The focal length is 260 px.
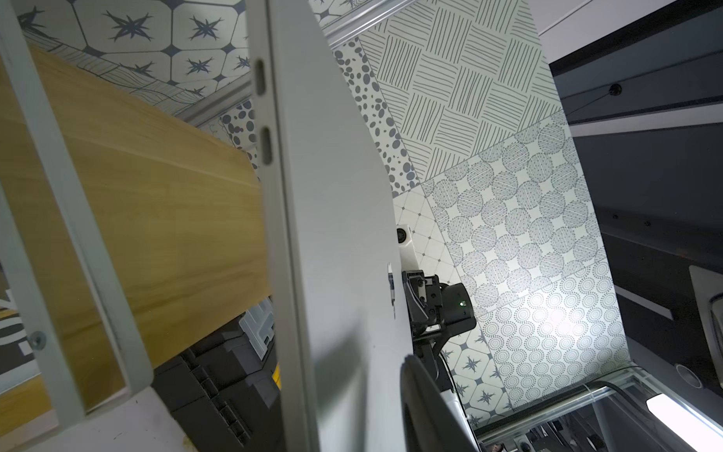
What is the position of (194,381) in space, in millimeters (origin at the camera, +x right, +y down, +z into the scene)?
(-284, 246, 445)

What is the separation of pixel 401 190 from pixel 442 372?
0.349m

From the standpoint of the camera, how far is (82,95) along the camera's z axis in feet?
0.569

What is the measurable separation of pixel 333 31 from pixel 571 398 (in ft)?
3.382

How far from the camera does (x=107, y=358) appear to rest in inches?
5.00

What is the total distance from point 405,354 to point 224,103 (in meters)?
0.569

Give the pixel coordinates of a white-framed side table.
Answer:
[66,237]

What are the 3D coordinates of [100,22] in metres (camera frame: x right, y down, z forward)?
(-0.271, -0.198, 0.265)

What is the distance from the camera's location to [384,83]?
560 millimetres

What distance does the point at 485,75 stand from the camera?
55.7 cm

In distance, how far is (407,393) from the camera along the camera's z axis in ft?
0.279

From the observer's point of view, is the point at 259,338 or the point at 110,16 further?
the point at 259,338

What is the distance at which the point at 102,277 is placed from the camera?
0.116 meters

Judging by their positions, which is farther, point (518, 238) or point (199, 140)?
point (518, 238)

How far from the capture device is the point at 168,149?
0.776 feet

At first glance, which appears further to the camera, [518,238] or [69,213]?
[518,238]

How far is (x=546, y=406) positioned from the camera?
0.733 metres

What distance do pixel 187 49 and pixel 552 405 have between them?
1098mm
